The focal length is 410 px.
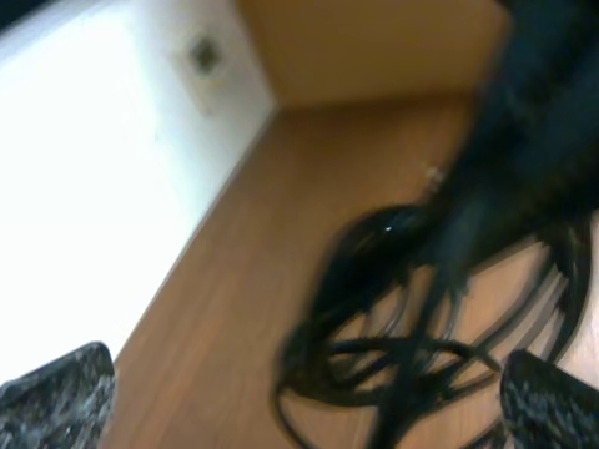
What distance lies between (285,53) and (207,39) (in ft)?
0.628

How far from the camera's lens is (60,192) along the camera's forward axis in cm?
53.7

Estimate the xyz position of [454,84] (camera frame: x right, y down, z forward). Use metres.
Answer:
(0.321, -0.290, 0.821)

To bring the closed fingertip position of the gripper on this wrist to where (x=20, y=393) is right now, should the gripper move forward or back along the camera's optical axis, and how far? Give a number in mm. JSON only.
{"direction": "back", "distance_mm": 26}

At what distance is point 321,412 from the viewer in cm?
46.2

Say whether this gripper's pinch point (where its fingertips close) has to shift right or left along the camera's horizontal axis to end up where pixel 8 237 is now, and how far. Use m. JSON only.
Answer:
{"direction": "left", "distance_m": 0.344}

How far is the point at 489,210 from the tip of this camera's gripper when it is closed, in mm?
65

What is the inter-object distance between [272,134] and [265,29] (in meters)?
0.222

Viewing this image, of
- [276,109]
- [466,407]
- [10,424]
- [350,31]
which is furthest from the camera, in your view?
[276,109]

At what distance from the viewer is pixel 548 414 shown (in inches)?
3.02

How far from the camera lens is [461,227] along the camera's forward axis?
0.114 metres

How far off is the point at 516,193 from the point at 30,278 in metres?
0.564

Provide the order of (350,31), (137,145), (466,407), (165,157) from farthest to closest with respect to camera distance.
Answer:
(350,31)
(165,157)
(137,145)
(466,407)

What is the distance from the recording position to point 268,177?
81.1 centimetres

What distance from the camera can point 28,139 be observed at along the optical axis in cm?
50.0

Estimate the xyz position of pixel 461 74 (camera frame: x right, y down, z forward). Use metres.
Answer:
(0.326, -0.303, 0.801)

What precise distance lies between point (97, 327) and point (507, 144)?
24.40 inches

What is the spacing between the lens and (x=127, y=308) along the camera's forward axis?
636 mm

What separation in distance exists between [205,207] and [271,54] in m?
0.391

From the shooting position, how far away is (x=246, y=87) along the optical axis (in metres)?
0.895

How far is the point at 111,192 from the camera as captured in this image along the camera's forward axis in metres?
0.605

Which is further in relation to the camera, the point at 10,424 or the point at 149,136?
the point at 149,136

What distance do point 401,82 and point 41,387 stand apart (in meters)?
0.895

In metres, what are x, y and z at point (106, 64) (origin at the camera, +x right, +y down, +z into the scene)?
(-0.277, -0.231, 0.591)

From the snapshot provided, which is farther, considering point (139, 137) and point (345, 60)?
point (345, 60)

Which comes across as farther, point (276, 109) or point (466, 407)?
point (276, 109)

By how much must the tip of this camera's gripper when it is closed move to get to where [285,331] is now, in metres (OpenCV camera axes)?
(-0.022, 0.111, 0.456)
